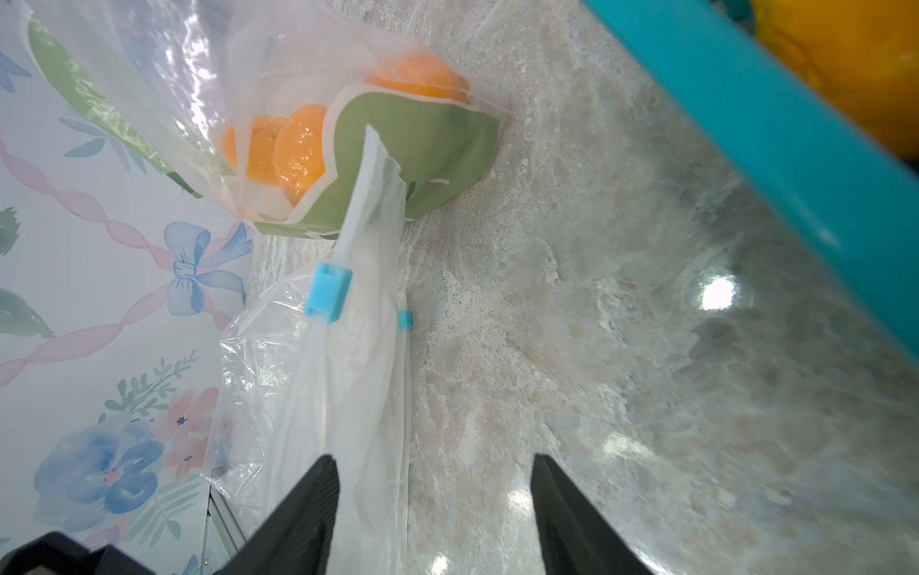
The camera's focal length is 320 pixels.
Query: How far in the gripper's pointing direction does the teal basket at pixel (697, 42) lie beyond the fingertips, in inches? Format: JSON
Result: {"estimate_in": 0.9}
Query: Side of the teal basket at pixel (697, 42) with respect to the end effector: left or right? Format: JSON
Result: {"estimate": "right"}
